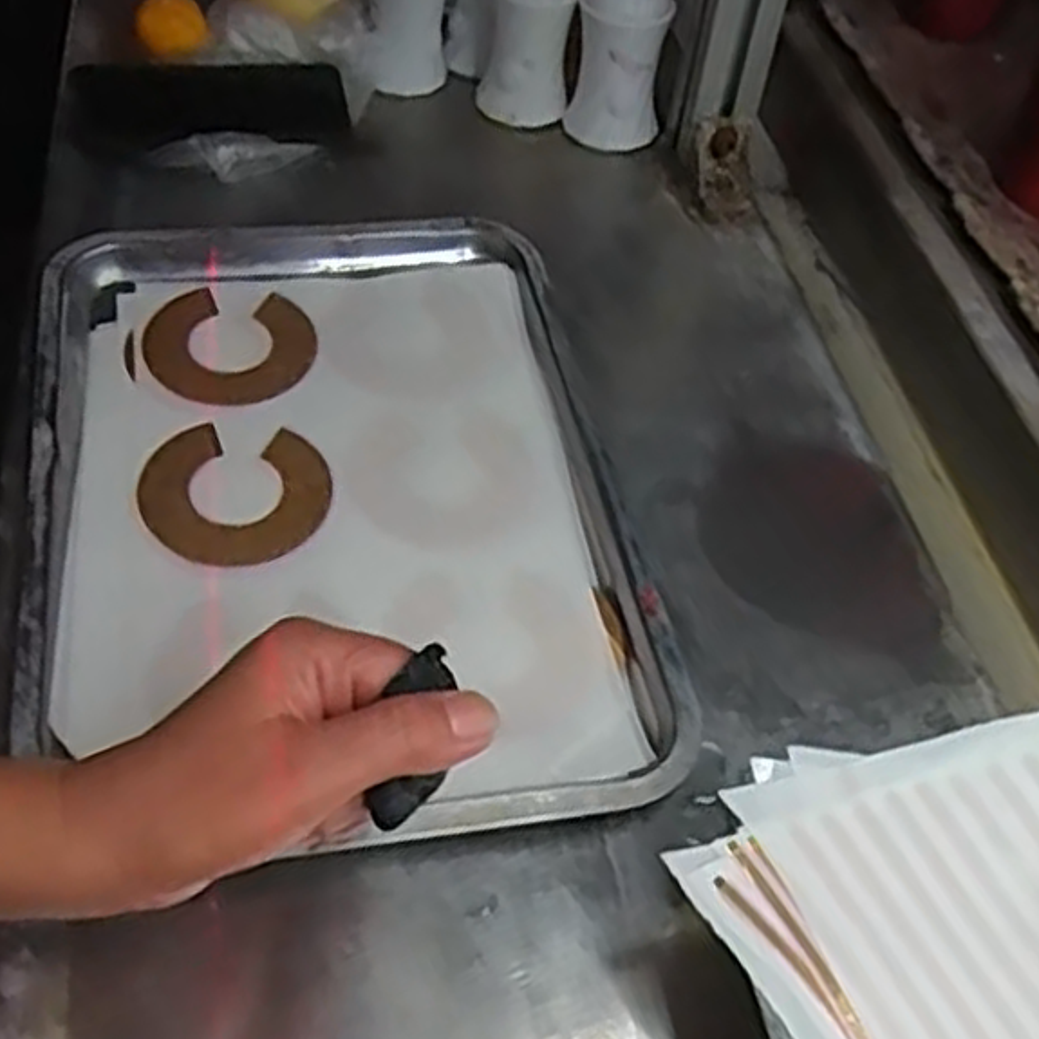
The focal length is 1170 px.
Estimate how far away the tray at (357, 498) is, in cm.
52.9
